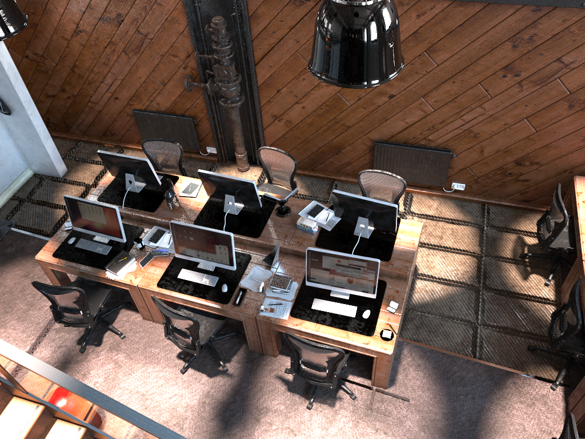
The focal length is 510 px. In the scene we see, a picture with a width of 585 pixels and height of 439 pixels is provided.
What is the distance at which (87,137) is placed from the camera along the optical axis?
27.9 ft

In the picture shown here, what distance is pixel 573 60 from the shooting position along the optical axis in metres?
5.33

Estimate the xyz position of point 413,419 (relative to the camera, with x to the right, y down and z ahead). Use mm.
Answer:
(1186, 1961, 4975)

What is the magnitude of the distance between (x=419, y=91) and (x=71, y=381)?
192 inches

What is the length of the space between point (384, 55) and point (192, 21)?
4795mm

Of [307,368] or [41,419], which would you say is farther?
[307,368]

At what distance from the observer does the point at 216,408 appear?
5.17m

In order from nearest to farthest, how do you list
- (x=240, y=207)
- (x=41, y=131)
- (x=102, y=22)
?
(x=240, y=207) → (x=102, y=22) → (x=41, y=131)

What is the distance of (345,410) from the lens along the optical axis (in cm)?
508

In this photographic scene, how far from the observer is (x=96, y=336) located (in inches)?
231

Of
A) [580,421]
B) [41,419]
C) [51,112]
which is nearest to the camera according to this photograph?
[41,419]

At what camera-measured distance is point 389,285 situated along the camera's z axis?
521 centimetres

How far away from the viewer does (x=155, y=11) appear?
6.41 metres

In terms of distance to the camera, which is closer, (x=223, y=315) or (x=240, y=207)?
(x=223, y=315)

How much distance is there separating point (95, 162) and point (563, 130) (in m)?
6.72

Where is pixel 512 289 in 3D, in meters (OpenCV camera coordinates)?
(2.59, 0.82, 5.96)

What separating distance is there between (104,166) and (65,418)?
5063 millimetres

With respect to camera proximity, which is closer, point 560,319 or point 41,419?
point 41,419

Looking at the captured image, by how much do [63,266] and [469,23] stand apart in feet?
17.0

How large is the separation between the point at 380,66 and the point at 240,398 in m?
4.04

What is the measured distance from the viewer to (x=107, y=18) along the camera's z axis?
264 inches

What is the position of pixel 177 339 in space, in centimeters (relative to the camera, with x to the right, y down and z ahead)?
(-119, 124, 524)

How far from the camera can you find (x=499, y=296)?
19.4 ft
